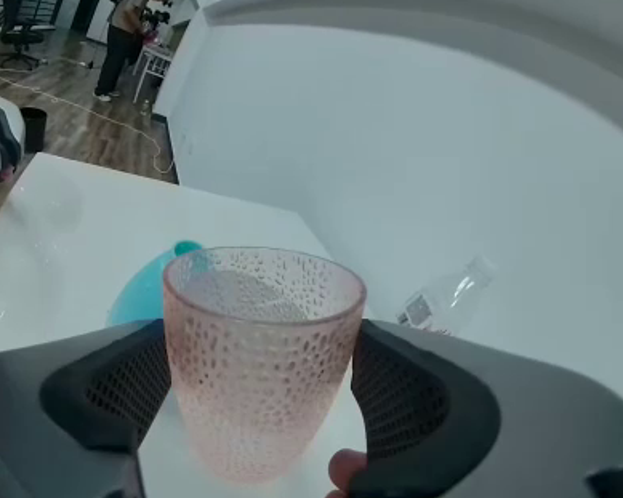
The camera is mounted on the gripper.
Depth check: is the point at column 399, row 231 in front of the point at column 156, row 50 from the camera's point of view? (Y/N)
Answer:
Y
Could you figure out which of the point at column 64, row 76 and the point at column 420, row 285 is farther away?
Answer:
The point at column 64, row 76 is the farther one.
Report the point-to-point distance between the point at column 64, row 76 and the point at column 149, row 391.
Answer:
Around 374.0 cm, point to point.
